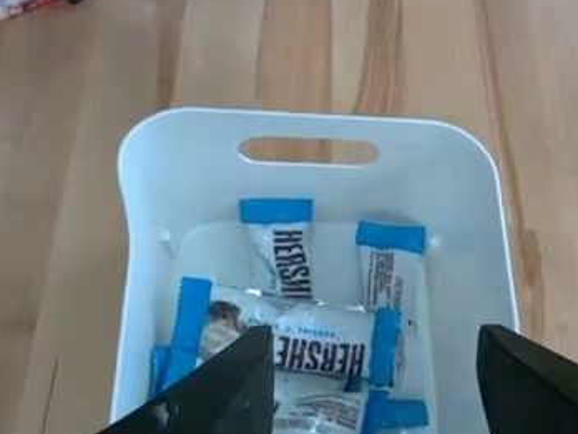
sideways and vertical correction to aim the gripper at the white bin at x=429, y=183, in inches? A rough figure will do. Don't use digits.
Right: one inch, then up: zero inches.
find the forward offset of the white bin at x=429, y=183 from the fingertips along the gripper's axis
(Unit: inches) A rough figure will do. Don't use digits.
Five inches.
